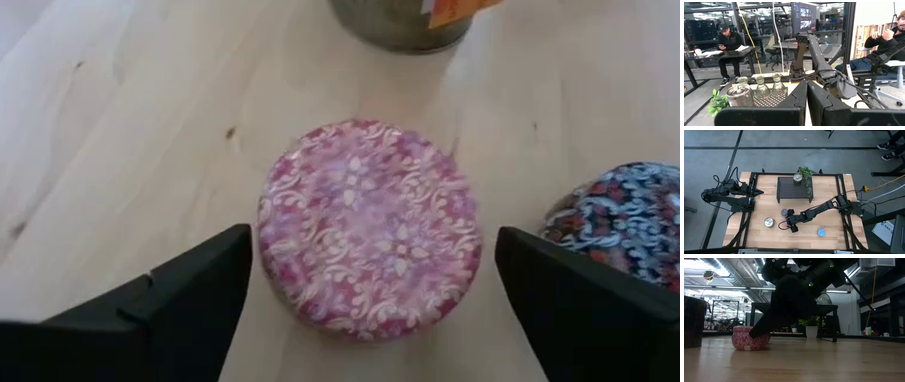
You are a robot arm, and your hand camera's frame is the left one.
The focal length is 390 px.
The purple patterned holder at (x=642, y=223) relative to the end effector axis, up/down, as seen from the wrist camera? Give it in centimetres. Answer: 0.5 centimeters up
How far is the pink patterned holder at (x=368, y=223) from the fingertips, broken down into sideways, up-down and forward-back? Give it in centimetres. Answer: 0.4 centimeters left, 0.9 centimeters up and 0.4 centimeters back
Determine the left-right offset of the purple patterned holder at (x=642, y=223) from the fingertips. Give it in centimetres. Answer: 7.6 centimeters right
